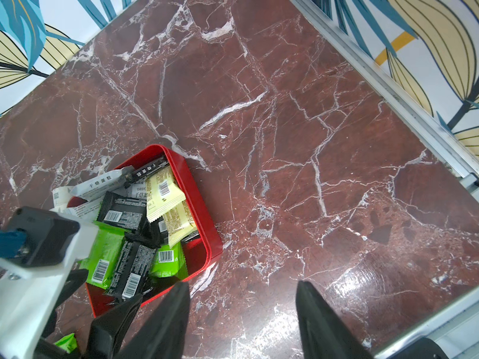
Is 'go left' good advice for getting the gripper to the green packet seen at (100, 263), judging by the camera view?
Answer: yes
Is the gripper's horizontal pixel coordinate smaller or larger than the green packet seen at (100, 263)'s, when x is measured from the right edge of the camera image?
Answer: smaller
